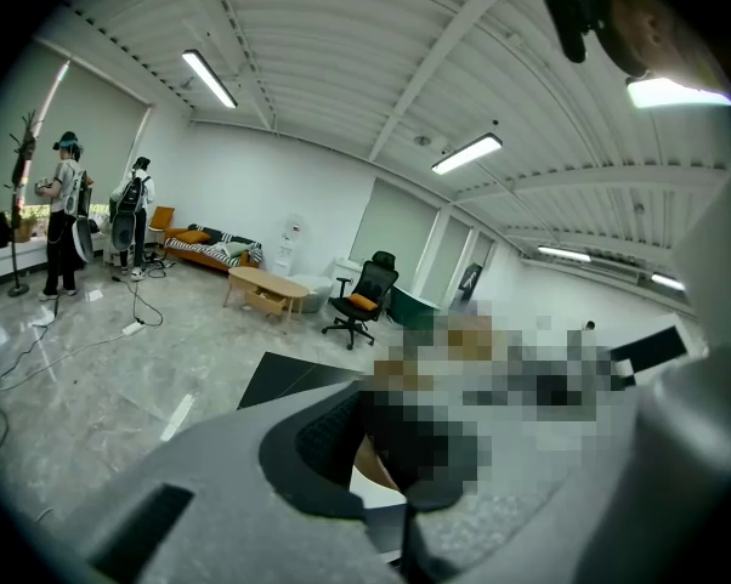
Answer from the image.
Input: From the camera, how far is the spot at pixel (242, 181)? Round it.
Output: The distance from the camera to the spot at pixel (242, 181) is 262 centimeters.
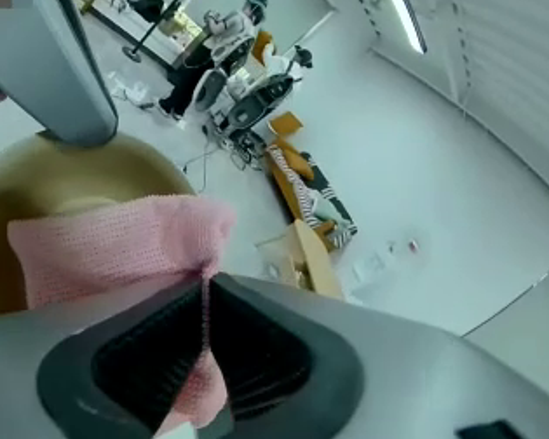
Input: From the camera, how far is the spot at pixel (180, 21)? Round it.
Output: The distance from the camera to the spot at pixel (180, 21) is 265 centimeters.
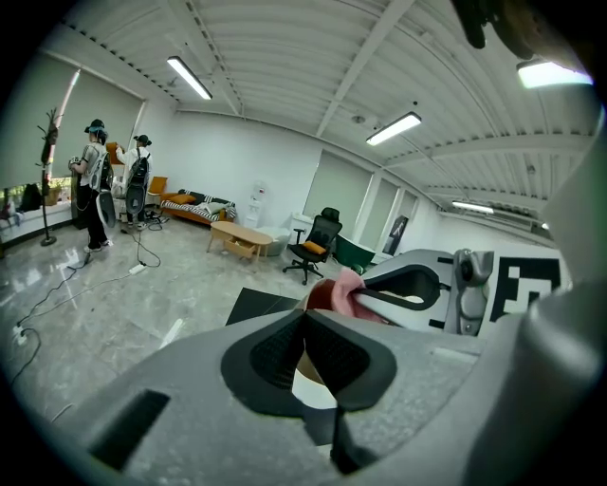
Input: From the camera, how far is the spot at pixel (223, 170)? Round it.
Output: The distance from the camera to the spot at pixel (223, 170) is 292 centimeters.
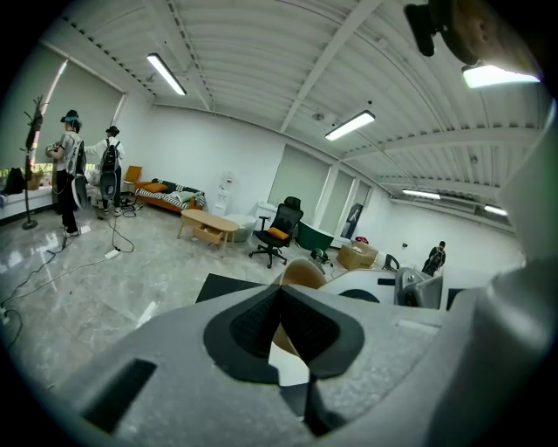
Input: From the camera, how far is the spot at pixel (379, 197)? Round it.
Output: The distance from the camera to the spot at pixel (379, 197) is 414 centimeters.
